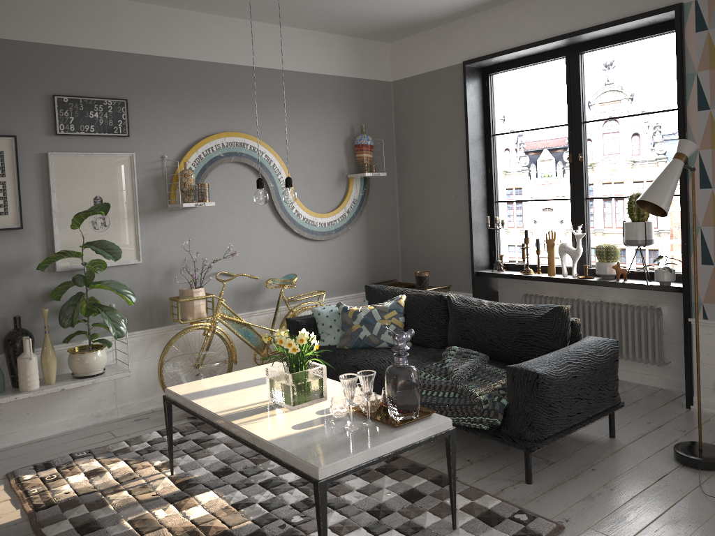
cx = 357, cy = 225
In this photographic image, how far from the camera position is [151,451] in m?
3.72

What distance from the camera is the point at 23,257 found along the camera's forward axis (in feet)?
13.3

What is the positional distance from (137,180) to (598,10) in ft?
11.6

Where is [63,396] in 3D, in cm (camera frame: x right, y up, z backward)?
(-200, -116, -421)

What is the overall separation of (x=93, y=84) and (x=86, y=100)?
143mm

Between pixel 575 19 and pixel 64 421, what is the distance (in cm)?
459

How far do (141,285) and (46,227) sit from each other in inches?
30.3

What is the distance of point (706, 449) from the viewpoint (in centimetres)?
328

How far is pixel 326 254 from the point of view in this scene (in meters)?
5.60

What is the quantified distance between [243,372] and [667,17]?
356cm

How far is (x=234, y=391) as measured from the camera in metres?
3.22

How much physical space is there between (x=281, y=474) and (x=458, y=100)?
3.49m

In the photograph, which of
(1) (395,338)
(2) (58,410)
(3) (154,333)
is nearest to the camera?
(1) (395,338)

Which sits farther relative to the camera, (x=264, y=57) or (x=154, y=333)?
(x=264, y=57)

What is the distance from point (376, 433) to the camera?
2.54m

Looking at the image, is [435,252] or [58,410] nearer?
[58,410]

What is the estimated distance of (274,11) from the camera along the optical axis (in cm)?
490

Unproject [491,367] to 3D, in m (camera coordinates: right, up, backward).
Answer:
(0.78, -0.82, -3.60)

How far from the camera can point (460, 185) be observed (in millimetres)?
5499

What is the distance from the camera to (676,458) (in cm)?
327

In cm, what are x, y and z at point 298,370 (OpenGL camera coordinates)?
(-29, -71, -301)

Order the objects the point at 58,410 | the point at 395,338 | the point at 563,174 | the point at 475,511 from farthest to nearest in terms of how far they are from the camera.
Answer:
the point at 563,174 > the point at 58,410 > the point at 475,511 > the point at 395,338

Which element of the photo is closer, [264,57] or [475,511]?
[475,511]
